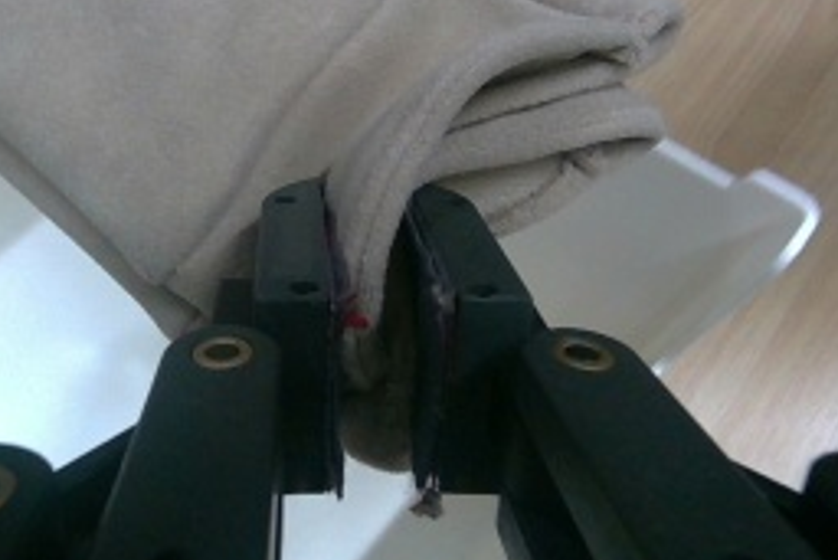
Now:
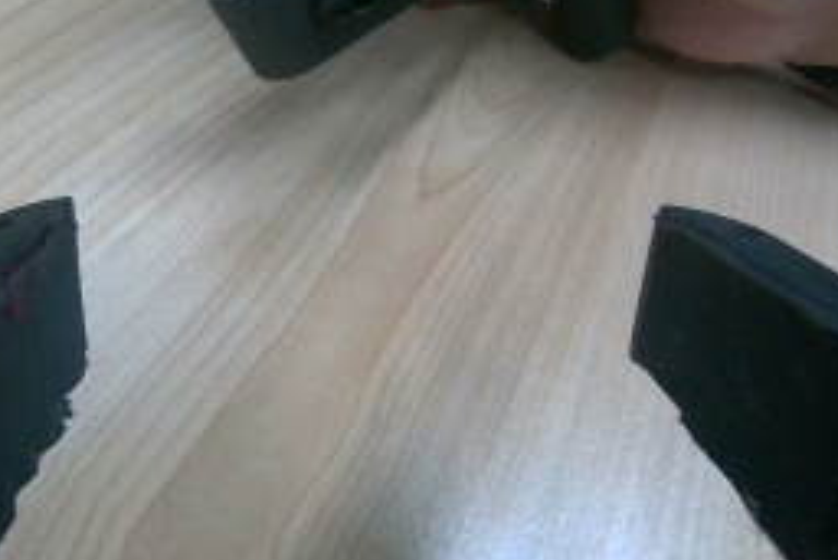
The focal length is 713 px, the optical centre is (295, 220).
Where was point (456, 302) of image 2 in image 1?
out of view
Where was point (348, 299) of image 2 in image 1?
[803, 54]
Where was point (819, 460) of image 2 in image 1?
on the gripper
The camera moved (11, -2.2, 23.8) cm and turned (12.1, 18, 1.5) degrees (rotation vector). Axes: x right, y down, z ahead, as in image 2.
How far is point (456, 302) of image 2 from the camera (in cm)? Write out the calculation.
Match in image 1: out of view, so can't triangulate
Depth ≈ 16.3 cm
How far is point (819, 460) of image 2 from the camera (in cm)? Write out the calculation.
Match in image 1: it moves with the camera, so can't triangulate
Depth ≈ 6.9 cm
